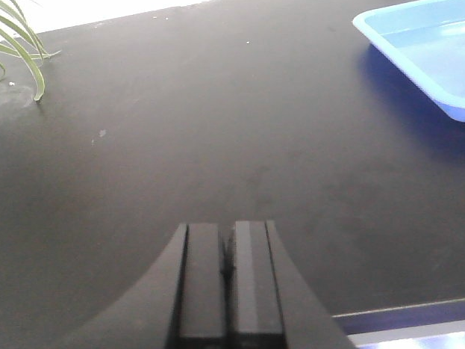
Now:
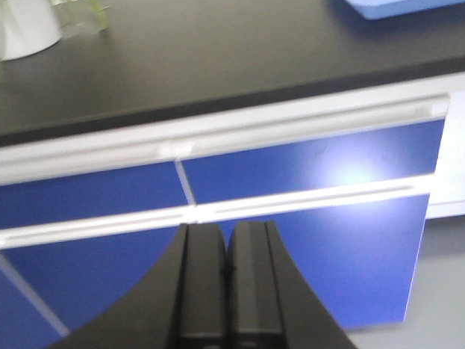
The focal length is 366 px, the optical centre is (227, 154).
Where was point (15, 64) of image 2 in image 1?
out of view
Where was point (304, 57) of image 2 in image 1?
[358, 213]
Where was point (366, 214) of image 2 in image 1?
out of view
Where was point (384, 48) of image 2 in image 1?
out of view
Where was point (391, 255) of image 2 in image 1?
out of view
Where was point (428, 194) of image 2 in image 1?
out of view
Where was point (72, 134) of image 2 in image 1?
out of view
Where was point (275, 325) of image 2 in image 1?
on the gripper
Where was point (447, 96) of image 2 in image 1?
out of view
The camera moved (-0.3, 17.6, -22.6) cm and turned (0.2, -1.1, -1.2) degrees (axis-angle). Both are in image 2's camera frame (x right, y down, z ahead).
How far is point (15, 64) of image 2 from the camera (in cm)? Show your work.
In image 1: out of view, so can't triangulate
Depth by eye ≈ 69.1 cm
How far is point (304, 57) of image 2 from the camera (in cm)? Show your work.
In image 1: (358, 213)
Lens distortion: small
With the camera's turn undone = (358, 213) rotated by (-0.2, 1.1, 1.2) degrees = (365, 218)
Shift in y = 218 − 57 = 161 px
Pixels from centre = 218 − 154 = 64 px
Depth = (focal length × move down − pixels from centre × move ahead) ÷ shift = (366 × 17.6 − 64 × (-22.6)) ÷ 161 = (6441.6 − (-1446.4)) ÷ 161 = 7888 ÷ 161 = 49.0 cm
